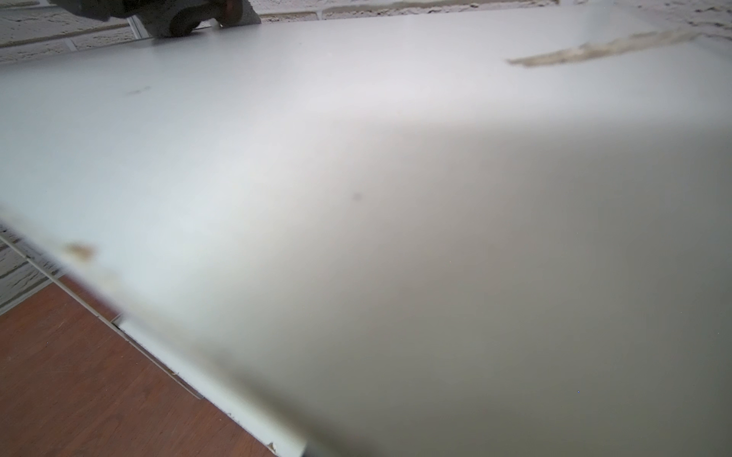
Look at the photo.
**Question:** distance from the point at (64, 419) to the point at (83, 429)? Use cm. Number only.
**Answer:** 3.8

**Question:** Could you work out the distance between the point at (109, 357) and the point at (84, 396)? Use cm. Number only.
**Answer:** 5.0

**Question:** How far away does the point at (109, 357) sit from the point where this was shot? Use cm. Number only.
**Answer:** 39.2

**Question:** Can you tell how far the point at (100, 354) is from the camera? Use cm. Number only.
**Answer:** 39.6

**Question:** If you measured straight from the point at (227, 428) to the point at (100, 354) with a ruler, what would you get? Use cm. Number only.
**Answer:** 25.9

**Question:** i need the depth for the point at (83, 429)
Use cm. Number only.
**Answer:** 32.6

